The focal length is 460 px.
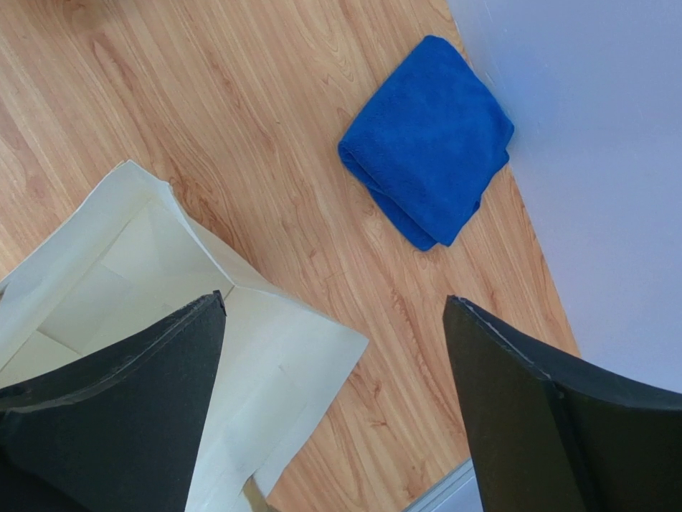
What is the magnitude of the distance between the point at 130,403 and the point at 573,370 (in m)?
0.082

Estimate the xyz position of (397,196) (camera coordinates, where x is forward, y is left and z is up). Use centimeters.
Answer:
(45.3, -5.5, 5.8)

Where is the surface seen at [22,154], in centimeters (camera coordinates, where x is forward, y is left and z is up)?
(36.1, 25.3, 8.1)

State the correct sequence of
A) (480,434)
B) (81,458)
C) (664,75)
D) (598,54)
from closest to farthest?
(81,458), (480,434), (664,75), (598,54)

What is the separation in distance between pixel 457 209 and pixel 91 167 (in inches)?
13.41

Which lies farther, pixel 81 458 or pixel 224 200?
pixel 224 200

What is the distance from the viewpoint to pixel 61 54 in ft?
1.205

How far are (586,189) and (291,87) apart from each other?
30.9cm

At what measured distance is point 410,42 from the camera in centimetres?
48.5

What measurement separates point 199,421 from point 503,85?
47.6 centimetres

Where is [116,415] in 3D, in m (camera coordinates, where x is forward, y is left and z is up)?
(0.079, 0.039, -0.027)

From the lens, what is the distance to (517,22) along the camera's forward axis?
437mm

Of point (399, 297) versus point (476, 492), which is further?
point (476, 492)

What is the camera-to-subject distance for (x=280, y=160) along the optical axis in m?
0.439

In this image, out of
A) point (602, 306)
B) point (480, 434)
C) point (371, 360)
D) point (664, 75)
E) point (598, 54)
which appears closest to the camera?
point (480, 434)

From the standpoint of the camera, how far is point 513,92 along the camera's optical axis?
48.1 centimetres

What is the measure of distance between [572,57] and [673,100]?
9.3 centimetres

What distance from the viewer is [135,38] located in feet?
1.269

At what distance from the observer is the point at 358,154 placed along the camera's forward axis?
0.436 m

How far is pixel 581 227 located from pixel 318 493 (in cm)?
39.1

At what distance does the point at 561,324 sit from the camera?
583mm

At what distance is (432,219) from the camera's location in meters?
0.468

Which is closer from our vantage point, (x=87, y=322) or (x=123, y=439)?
(x=123, y=439)
